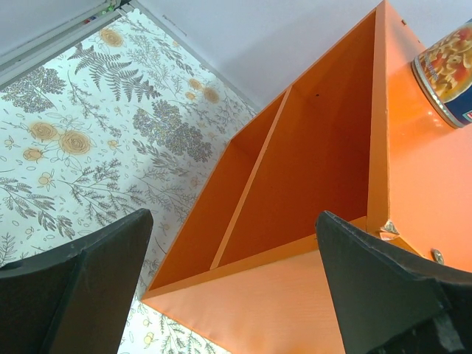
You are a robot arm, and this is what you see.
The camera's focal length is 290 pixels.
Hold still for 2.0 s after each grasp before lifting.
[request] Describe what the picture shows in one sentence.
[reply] Two dark gripper fingers reach toward an orange open unit with a divider inside and a food can on its side panel at the right, next to a surface covered in a floral pattern.
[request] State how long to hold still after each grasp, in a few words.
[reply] 2.0 s
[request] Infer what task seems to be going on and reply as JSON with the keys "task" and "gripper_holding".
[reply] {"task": "possibly moving a can to or from an orange compartmented unit", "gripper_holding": null}
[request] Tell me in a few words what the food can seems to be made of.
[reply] Metal with a printed label
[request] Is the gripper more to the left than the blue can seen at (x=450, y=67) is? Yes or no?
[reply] Yes
